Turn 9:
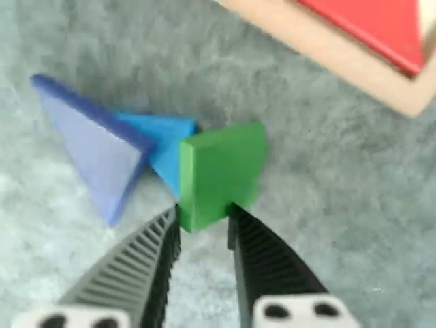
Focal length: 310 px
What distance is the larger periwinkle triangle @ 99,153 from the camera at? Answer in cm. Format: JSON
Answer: {"result_cm": 12}
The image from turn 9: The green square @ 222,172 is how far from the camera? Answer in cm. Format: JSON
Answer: {"result_cm": 11}
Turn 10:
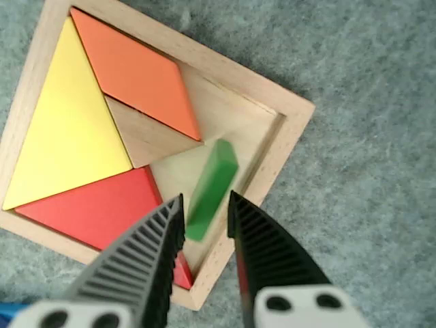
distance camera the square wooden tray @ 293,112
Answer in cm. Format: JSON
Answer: {"result_cm": 14}
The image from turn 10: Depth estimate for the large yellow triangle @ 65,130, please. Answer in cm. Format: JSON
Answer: {"result_cm": 14}
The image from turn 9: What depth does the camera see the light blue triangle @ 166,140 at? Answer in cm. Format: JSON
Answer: {"result_cm": 12}
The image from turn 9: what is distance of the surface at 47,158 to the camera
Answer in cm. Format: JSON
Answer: {"result_cm": 13}
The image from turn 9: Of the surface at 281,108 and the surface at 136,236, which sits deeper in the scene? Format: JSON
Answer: {"result": "surface at 281,108"}
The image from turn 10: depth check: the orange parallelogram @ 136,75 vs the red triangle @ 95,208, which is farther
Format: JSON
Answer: {"result": "red triangle"}
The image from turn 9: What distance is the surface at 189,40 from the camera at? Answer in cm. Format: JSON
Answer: {"result_cm": 11}
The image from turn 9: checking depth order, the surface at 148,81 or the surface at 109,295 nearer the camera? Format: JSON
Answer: {"result": "surface at 109,295"}
